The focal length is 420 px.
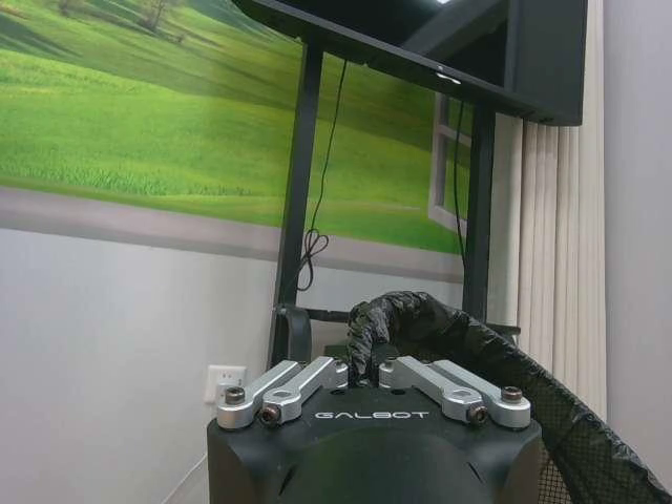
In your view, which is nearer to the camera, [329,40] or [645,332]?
[329,40]

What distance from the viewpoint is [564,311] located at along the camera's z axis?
115.9 cm

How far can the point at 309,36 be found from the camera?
0.859 metres

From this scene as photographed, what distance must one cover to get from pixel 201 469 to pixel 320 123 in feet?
2.888

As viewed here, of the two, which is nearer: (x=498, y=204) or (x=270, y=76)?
(x=270, y=76)

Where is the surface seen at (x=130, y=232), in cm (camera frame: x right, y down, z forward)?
(-45.0, -5.4, 90.6)

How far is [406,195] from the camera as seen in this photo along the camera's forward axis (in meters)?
1.169

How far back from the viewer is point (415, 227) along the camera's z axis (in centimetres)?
117.1

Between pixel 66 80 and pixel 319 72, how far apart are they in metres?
0.544

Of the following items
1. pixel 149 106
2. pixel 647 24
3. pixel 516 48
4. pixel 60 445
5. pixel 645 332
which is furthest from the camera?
pixel 647 24

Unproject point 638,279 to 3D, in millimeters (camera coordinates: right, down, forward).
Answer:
(868, 66, 1173)

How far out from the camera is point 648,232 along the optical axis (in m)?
1.165

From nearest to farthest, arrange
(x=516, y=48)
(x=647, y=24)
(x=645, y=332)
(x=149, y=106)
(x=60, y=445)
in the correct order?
1. (x=60, y=445)
2. (x=149, y=106)
3. (x=516, y=48)
4. (x=645, y=332)
5. (x=647, y=24)

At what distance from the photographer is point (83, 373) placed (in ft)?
2.805

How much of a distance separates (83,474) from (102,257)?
1.459 ft

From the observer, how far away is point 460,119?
1234mm

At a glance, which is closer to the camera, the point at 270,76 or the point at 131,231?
the point at 131,231

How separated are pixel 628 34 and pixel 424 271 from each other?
1.001 m

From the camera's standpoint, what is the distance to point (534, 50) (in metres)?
1.060

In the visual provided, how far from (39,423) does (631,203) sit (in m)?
1.596

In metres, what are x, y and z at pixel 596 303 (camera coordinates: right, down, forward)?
(0.766, 0.138, 1.204)

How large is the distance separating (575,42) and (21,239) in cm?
143.4

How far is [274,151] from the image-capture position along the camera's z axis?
1.036 metres
